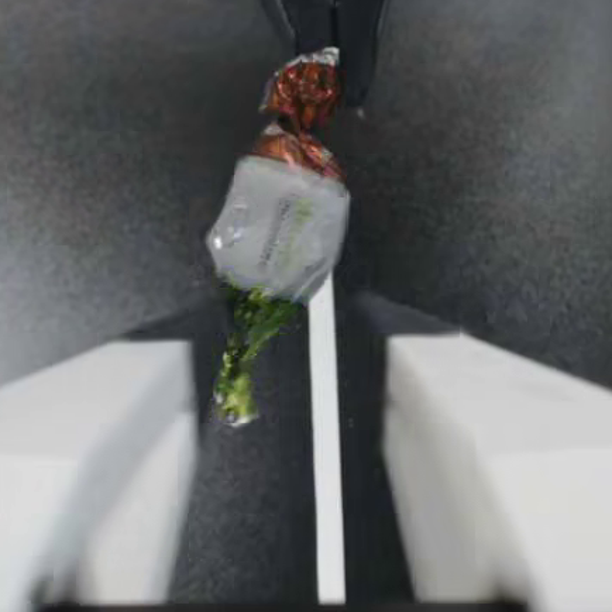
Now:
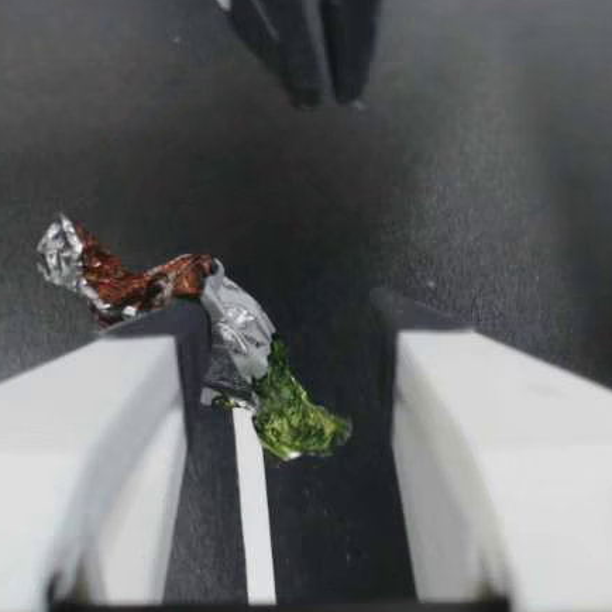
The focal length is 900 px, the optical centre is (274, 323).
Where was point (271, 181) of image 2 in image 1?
[361, 127]
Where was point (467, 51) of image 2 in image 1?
[571, 1]
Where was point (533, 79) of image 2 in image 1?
out of view
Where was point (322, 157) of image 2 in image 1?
[413, 105]
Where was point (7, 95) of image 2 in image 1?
[94, 7]
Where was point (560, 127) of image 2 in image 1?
out of view
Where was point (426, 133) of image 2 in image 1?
[521, 89]
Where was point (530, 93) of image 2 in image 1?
out of view
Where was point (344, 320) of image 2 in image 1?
[424, 280]
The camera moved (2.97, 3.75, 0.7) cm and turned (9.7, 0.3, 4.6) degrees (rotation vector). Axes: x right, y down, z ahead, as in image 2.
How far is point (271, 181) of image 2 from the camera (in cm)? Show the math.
In image 1: (361, 127)
Lens distortion: small
With the camera's turn undone = (361, 127) rotated by (-9.7, -0.3, -4.6) degrees = (345, 276)
Disparity in y = 276 - 181 = 95 px
Pixels from centre = 276 - 323 = -47 px
Depth = (focal length × move down - pixels from centre × move ahead) / disparity = (900 × 3.75 - (-47) × 0.7) / 95 = (3375 - (-32.9)) / 95 = 3407.9 / 95 = 35.9 cm
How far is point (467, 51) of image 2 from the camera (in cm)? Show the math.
In image 1: (571, 1)
Lens distortion: small
With the camera's turn undone = (571, 1) rotated by (-9.7, -0.3, -4.6) degrees = (533, 144)
Disparity in y = 144 - 51 = 93 px
Pixels from centre = 144 - 323 = -179 px
Depth = (focal length × move down - pixels from centre × move ahead) / disparity = (900 × 3.75 - (-179) × 0.7) / 93 = (3375 - (-125.3)) / 93 = 3500.3 / 93 = 37.6 cm
